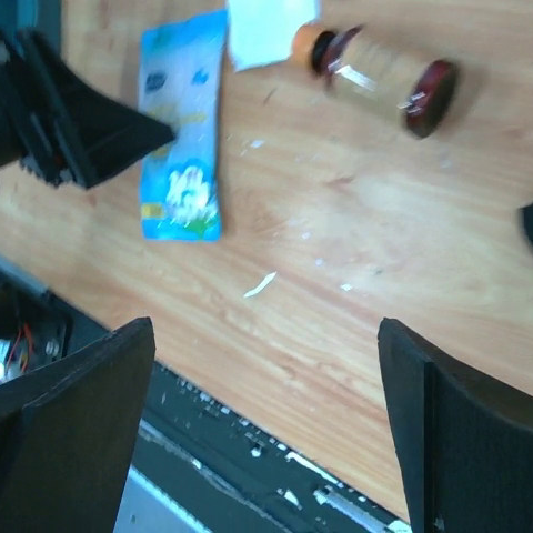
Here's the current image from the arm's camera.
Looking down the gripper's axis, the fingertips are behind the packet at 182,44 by 29.7 centimetres.
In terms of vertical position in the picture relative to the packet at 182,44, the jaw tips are further down.
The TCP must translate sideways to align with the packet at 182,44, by 7.6 centimetres left.
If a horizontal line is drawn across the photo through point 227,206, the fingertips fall below it.
